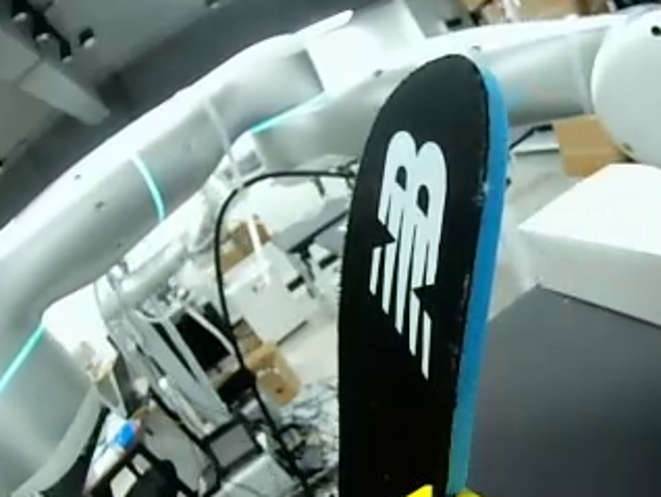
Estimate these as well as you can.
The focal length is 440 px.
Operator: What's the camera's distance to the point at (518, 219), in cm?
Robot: 325 cm
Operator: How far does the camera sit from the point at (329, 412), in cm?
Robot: 217 cm
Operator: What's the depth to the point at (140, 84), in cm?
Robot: 435 cm
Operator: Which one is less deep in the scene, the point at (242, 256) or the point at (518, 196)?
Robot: The point at (518, 196)
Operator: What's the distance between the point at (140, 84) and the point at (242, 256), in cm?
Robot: 232 cm
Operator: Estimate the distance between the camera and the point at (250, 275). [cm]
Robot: 380 cm
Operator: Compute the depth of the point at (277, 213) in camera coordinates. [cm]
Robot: 456 cm
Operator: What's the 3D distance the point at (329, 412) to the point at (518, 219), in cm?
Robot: 215 cm
